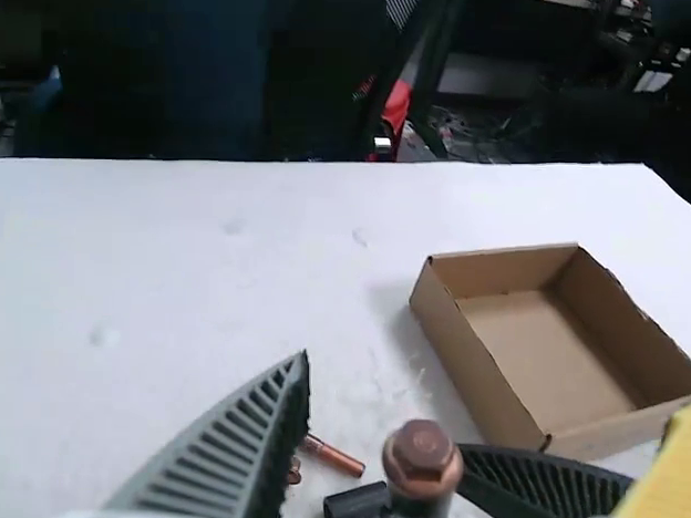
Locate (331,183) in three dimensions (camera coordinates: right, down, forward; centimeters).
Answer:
(-1.4, -7.5, 49.2)

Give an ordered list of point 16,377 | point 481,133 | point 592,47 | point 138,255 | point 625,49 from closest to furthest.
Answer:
point 16,377
point 138,255
point 625,49
point 592,47
point 481,133

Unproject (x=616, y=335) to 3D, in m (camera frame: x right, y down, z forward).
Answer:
(0.211, 0.060, 0.391)

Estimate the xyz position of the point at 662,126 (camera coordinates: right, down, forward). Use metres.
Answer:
(0.931, -0.388, 1.478)

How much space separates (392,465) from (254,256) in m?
0.285

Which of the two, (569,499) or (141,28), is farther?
(141,28)

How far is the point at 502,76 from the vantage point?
2.231 m

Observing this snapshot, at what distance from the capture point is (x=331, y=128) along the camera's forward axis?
727 mm

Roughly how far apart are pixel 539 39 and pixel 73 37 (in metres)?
2.003

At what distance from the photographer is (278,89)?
62.4 cm

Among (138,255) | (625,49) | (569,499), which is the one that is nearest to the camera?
(569,499)

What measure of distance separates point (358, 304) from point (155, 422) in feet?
0.530

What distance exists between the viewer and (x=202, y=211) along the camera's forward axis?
0.424 meters

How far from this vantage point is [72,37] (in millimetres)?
484

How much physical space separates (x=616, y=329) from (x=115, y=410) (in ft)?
1.177

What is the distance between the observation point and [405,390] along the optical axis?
1.080 feet

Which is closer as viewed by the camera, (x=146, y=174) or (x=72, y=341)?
(x=72, y=341)

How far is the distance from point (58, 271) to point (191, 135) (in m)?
0.207

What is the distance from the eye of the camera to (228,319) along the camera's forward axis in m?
0.344

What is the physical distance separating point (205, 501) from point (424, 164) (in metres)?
0.511

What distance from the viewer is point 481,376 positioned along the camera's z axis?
312 millimetres

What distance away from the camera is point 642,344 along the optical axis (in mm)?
373

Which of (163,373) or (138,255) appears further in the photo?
(138,255)
